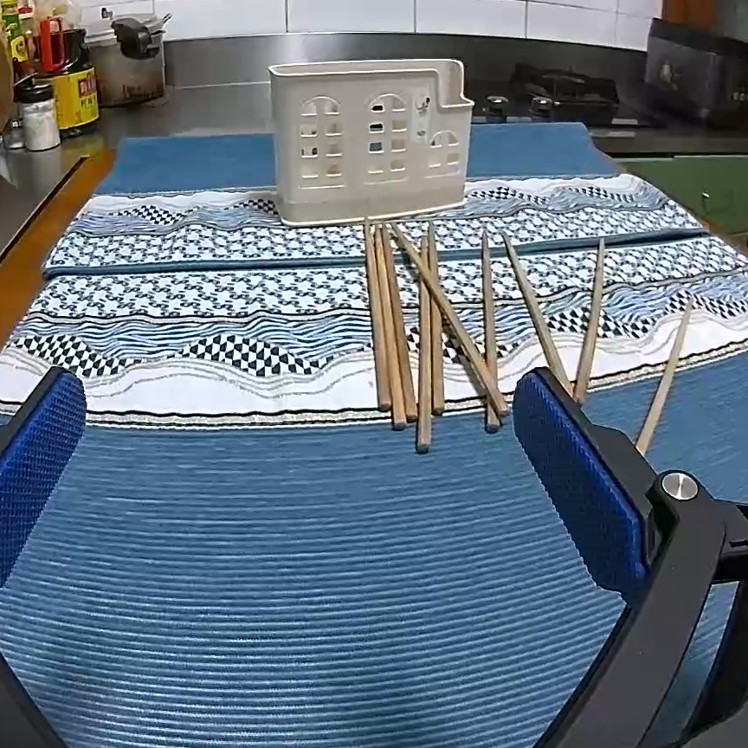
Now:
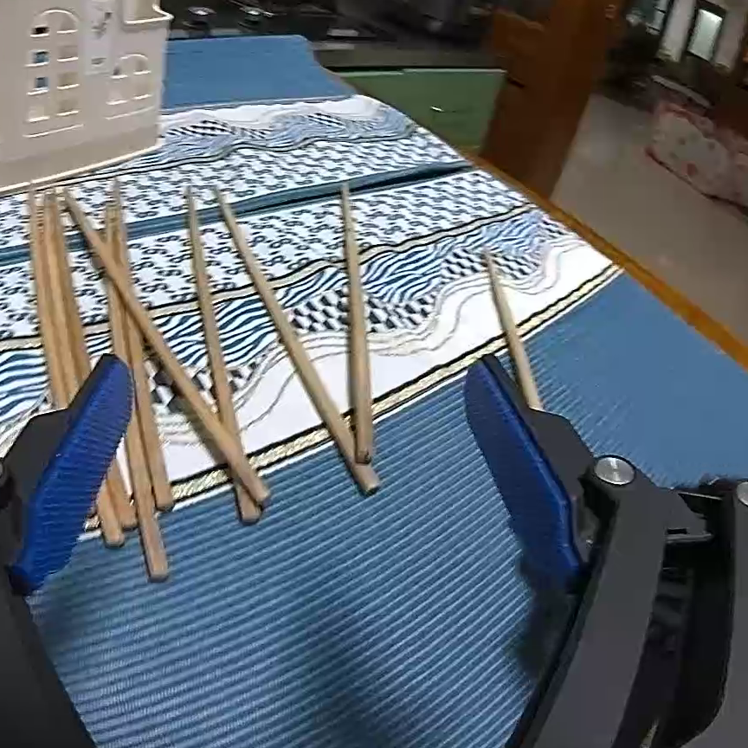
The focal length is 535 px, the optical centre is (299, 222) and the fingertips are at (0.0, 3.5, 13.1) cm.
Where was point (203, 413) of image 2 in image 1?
[475, 366]
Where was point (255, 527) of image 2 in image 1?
[494, 435]
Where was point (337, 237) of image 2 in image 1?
[590, 275]
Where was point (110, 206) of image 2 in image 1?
[426, 238]
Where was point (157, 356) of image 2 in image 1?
[452, 330]
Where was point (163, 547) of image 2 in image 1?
[430, 434]
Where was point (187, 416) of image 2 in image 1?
[464, 366]
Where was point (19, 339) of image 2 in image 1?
[354, 309]
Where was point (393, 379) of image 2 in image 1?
[610, 368]
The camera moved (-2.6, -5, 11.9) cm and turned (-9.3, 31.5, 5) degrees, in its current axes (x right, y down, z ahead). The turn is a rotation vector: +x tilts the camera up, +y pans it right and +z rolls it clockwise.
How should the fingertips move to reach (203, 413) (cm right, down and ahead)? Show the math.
Same point in image 1: (475, 366)
Lens distortion: small
With the camera's turn undone = (475, 366) rotated by (9.3, -31.5, -5) degrees = (179, 269)
Disparity in y = 269 - 413 = -144 px
Pixels from centre = 269 - 222 = 47 px
Depth = (focal length · move down - pixels from centre · move ahead) / disparity = (535 · (-5) - 47 · 11.9) / (-144) = (-2675 - 559.3) / (-144) = -3234.3 / (-144) = 22.5 cm
Right of the camera ≈ -4.3 cm
Down from the camera ≈ 8.5 cm
Offset = (right, down, depth) - fingertips = (-4.3, 8.5, 22.5) - (0.0, 3.5, 13.1) = (-4.3, 5.0, 9.4) cm
Between the fingers? no
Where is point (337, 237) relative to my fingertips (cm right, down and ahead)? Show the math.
Same point in image 1: (590, 275)
Lens distortion: too large to triangulate
Estimated depth ≈ 35.7 cm
Right of the camera = (x - centre x) · depth / focal length = (337 - 299) · 35.7 / 535 = 2.5 cm
Down from the camera = (y - centre y) · depth / focal length = (237 - 222) · 35.7 / 535 = 1.0 cm
Offset = (right, down, depth) - fingertips = (2.5, 1.0, 35.7) - (0.0, 3.5, 13.1) = (2.5, -2.5, 22.6) cm
Between the fingers? no
